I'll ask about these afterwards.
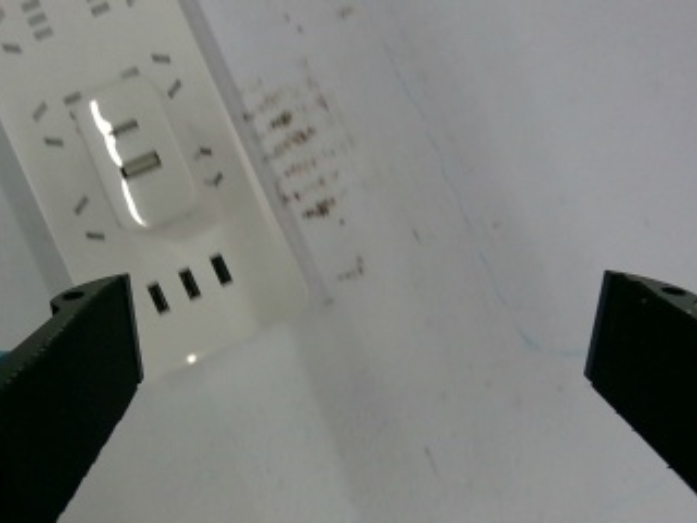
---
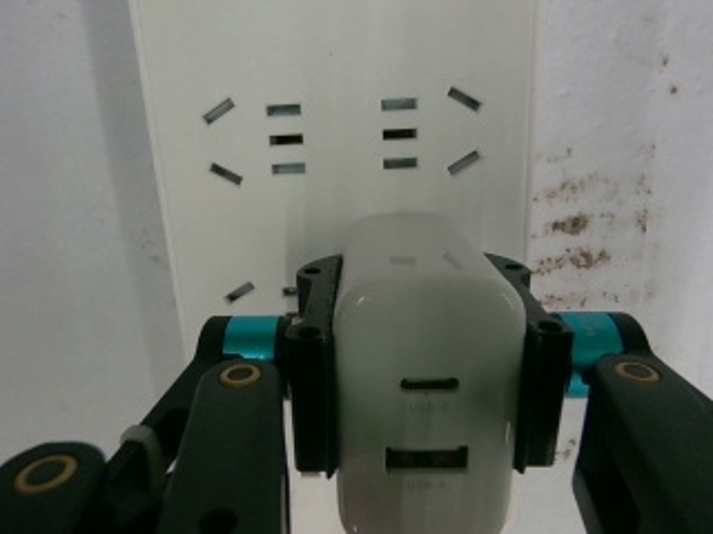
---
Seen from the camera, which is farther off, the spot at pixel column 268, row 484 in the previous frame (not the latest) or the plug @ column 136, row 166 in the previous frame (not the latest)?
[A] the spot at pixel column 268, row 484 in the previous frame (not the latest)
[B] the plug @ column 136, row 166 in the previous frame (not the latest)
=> [A] the spot at pixel column 268, row 484 in the previous frame (not the latest)
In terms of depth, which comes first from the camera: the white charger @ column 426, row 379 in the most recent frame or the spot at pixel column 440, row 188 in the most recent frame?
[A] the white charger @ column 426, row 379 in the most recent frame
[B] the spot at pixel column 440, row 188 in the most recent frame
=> [A] the white charger @ column 426, row 379 in the most recent frame
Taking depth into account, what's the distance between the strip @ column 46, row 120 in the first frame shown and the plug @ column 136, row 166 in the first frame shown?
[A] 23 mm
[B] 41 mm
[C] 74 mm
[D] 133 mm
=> [B] 41 mm
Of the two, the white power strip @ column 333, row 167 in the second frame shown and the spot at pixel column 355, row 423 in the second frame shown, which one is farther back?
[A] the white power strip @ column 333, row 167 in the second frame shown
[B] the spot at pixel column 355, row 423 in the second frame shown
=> [A] the white power strip @ column 333, row 167 in the second frame shown
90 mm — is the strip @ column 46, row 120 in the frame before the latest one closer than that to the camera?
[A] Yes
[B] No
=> [B] No
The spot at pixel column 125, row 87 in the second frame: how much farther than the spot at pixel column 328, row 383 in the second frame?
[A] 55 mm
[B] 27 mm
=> [A] 55 mm
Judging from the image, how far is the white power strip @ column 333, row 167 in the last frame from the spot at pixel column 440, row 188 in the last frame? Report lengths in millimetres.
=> 25 mm
